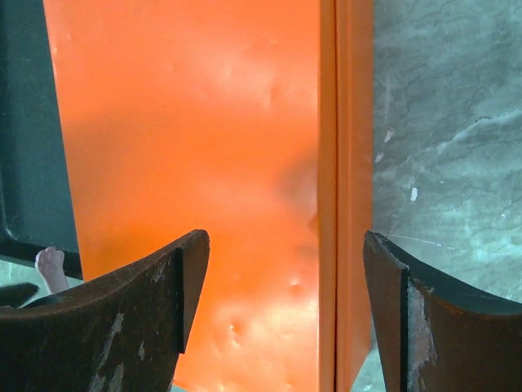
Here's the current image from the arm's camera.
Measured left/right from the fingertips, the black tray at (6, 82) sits 13 inches left.
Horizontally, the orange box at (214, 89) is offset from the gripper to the left.
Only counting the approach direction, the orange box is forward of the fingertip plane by 3 inches.
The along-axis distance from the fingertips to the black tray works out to 10 inches.
